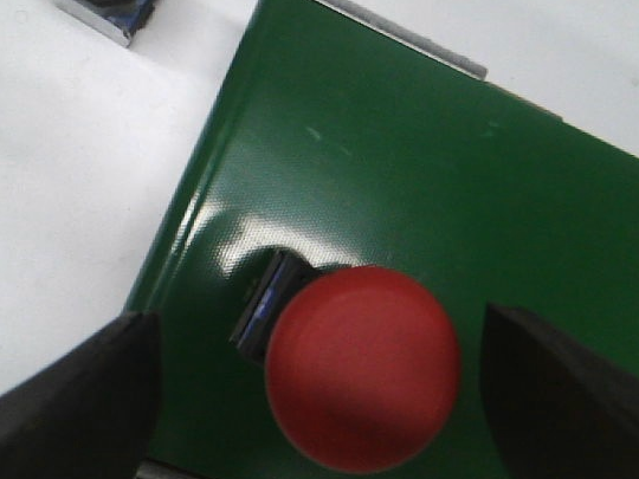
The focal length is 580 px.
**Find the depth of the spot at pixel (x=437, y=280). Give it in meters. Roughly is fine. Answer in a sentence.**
Along the camera's viewing axis, the spot at pixel (x=437, y=280) is 0.19 m out.

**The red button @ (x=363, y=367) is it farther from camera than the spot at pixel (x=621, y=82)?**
No.

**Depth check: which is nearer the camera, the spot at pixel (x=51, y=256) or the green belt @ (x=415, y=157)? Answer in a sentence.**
In the depth comparison of the spot at pixel (x=51, y=256) and the green belt @ (x=415, y=157), the closer one is the green belt @ (x=415, y=157).

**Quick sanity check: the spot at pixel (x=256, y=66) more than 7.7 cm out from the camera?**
Yes.

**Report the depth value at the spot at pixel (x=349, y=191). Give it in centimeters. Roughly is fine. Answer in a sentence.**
The camera is separated from the spot at pixel (x=349, y=191) by 19 cm.

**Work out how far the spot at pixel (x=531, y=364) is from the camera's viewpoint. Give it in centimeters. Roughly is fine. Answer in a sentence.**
The z-distance from the camera to the spot at pixel (x=531, y=364) is 10 cm.

